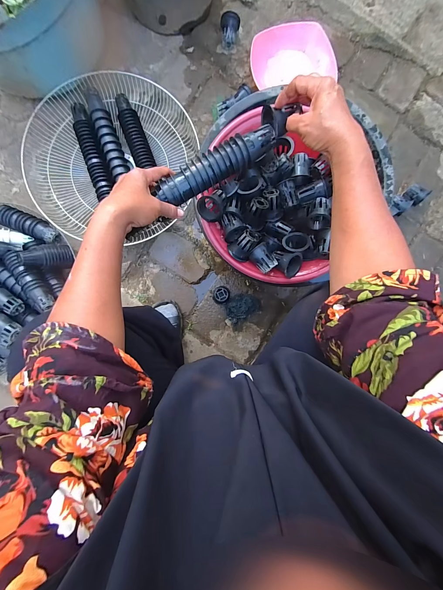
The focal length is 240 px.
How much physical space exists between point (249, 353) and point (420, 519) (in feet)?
1.883

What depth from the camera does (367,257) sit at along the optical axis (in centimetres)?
26.6

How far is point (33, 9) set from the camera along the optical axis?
46.5cm

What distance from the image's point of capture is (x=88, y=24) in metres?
0.585

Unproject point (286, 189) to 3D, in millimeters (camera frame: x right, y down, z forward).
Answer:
(132, -215, 498)

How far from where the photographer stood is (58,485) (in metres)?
0.167

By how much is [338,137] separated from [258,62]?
59.4 cm

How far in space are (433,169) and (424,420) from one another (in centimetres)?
88.6

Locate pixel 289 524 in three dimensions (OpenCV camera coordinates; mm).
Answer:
(42, 142, 151)

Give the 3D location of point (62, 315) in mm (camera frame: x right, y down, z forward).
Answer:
(-158, 21, 242)

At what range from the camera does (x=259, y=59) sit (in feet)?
2.199

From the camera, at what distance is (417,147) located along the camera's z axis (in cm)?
73.0

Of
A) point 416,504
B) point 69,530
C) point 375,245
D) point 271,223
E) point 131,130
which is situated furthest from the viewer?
point 131,130

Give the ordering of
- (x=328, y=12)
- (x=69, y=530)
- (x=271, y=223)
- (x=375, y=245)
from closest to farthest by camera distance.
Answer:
1. (x=69, y=530)
2. (x=375, y=245)
3. (x=271, y=223)
4. (x=328, y=12)

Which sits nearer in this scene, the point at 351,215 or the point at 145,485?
the point at 145,485

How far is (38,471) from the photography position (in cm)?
16.8

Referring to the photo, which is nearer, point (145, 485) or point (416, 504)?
point (416, 504)

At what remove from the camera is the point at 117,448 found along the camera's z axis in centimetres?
22.3

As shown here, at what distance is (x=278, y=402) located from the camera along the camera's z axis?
27.6 centimetres

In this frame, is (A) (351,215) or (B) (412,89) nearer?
(A) (351,215)

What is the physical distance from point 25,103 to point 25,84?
0.122 meters

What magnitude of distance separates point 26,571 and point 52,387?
106 mm

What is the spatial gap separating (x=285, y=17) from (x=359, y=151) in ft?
2.569
